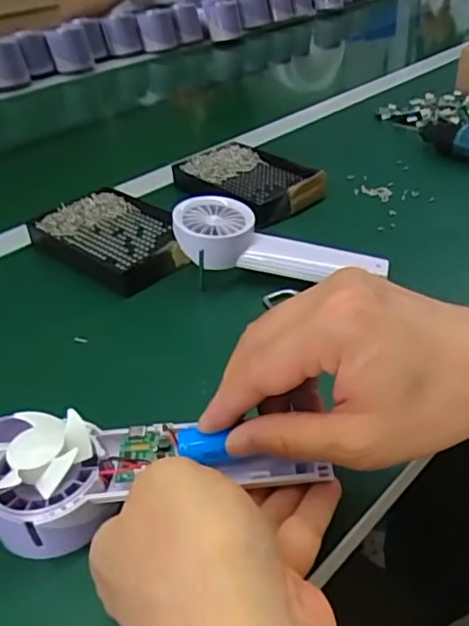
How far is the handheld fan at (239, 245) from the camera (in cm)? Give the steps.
Edge pixels: (173, 234), (387, 260)
Physical size: about 17.3 cm
Size in the image = sqrt((387 - 173)^2 + (260 - 234)^2) = 216 px
Focal length: about 580 px
Distance = focal length * physical size / size in the image = 580 * 17.3 / 216 = 46.5 cm
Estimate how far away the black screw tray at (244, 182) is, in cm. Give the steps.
Edge pixels: (180, 162), (310, 206)
Physical size: about 13.8 cm
Size in the image = sqrt((310 - 180)^2 + (206 - 162)^2) = 137 px
Distance = focal length * physical size / size in the image = 580 * 13.8 / 137 = 58.4 cm
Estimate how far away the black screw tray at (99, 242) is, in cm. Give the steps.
Edge pixels: (28, 225), (189, 262)
Physical size: about 14.2 cm
Size in the image = sqrt((189 - 28)^2 + (262 - 225)^2) = 165 px
Distance = focal length * physical size / size in the image = 580 * 14.2 / 165 = 49.9 cm
